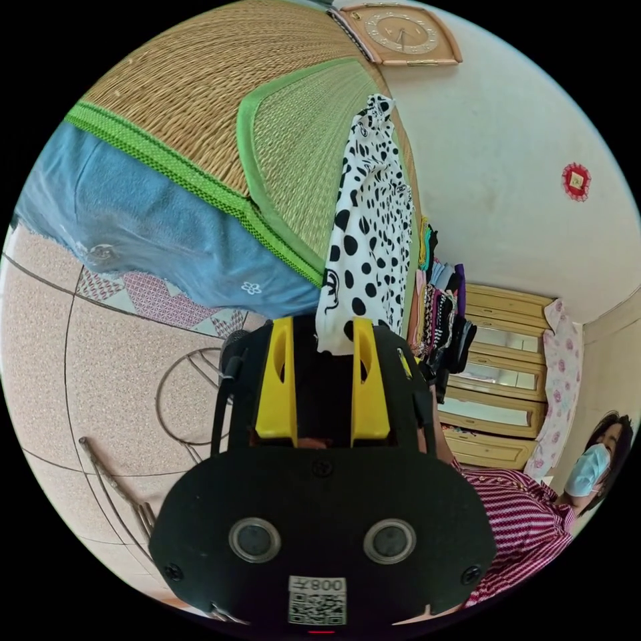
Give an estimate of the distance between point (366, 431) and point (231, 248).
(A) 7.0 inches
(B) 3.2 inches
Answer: (A)
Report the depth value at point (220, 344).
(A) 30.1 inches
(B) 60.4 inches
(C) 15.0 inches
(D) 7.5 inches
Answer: (A)
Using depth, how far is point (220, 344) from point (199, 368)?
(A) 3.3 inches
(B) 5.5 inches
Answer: (B)
